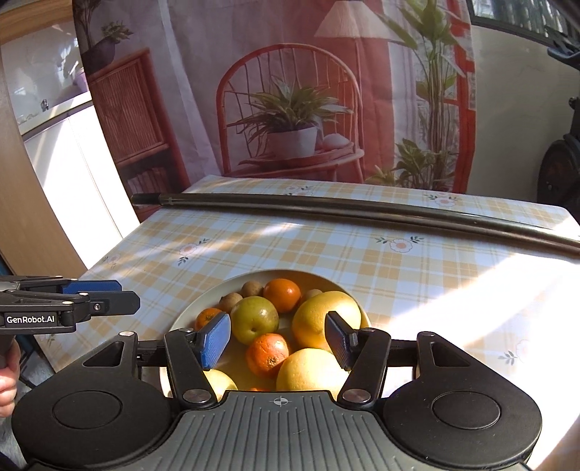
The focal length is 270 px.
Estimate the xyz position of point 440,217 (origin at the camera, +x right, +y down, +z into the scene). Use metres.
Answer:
(0.233, -0.050, 0.334)

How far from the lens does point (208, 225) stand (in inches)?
18.63

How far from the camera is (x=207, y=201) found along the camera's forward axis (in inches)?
20.37

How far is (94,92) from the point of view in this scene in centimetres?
51.7

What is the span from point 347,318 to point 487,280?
0.663 feet

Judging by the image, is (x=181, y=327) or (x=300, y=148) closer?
(x=181, y=327)

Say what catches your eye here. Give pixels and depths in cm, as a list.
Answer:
- plate (188, 312): 27.7 cm

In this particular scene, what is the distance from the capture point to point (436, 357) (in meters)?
0.073

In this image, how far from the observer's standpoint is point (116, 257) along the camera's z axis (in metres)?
0.453

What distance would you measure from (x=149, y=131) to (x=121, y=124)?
8.9cm

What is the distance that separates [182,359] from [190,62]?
725mm

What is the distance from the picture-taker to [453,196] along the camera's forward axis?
1.386 ft

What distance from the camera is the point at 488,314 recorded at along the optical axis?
0.220 m

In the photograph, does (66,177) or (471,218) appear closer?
(471,218)

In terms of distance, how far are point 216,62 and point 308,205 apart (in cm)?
47.7

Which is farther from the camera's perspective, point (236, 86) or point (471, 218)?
point (236, 86)

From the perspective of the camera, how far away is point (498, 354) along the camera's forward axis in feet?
0.599

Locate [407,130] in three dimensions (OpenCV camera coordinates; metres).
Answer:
(0.417, -0.393, 0.733)
